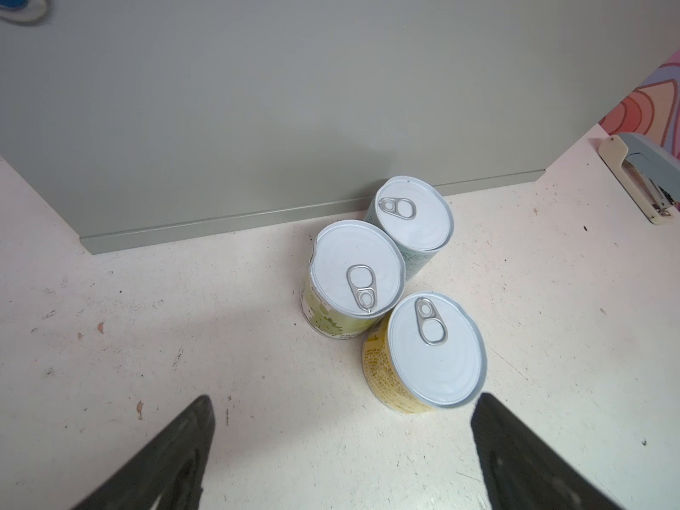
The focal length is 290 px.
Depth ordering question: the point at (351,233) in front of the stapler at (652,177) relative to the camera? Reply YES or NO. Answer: YES
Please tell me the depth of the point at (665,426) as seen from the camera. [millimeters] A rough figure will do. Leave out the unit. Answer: 282
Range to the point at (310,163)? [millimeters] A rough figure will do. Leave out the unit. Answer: 230
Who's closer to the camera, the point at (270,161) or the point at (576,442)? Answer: point at (270,161)
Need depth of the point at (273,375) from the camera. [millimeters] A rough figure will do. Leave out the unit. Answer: 223
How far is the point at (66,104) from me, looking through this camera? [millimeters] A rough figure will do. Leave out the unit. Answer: 140
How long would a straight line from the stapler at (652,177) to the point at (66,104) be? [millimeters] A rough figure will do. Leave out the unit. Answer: 686
